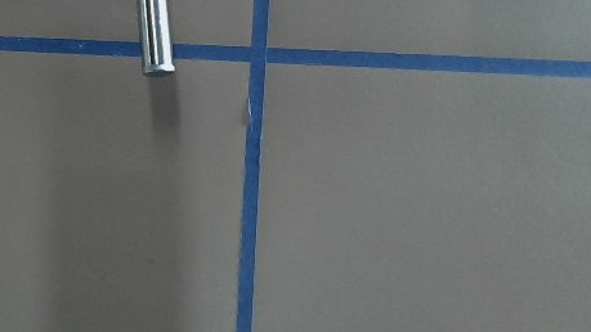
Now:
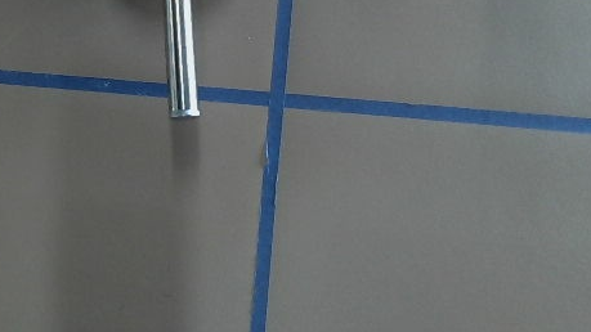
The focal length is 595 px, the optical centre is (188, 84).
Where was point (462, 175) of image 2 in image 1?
[454, 126]
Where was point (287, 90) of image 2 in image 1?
[269, 44]
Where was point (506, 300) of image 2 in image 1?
[503, 254]
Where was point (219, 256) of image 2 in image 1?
[203, 219]
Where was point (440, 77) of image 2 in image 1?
[429, 25]
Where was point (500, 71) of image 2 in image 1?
[491, 16]
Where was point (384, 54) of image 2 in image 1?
[369, 3]
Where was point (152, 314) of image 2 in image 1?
[136, 281]
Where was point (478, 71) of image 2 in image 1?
[468, 17]
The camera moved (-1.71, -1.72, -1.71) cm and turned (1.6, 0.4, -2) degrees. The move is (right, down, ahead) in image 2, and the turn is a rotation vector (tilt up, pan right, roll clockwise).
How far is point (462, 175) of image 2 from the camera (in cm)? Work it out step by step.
Same point in image 1: (454, 126)
Lens distortion: small
Corrected for the turn = (454, 126) rotated by (-1.6, -0.4, 2) degrees = (448, 152)
Shift in y = 152 - 175 = -23 px
Pixels from centre = 152 - 84 = 68 px
Depth = (focal length × move down - pixels from centre × move ahead) / shift = (595 × (-1.72) - 68 × (-1.71)) / (-23) = (-1023.4 - (-116.28)) / (-23) = -907.12 / (-23) = 39.4 cm
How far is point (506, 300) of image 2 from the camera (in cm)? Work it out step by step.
Same point in image 1: (503, 254)
Lens distortion: small
Corrected for the turn = (503, 254) rotated by (-1.6, -0.4, 2) degrees = (494, 282)
Shift in y = 282 - 300 = -18 px
Pixels from centre = 282 - 84 = 198 px
Depth = (focal length × move down - pixels from centre × move ahead) / shift = (595 × (-1.72) - 198 × (-1.71)) / (-18) = (-1023.4 - (-338.58)) / (-18) = -684.82 / (-18) = 38.0 cm
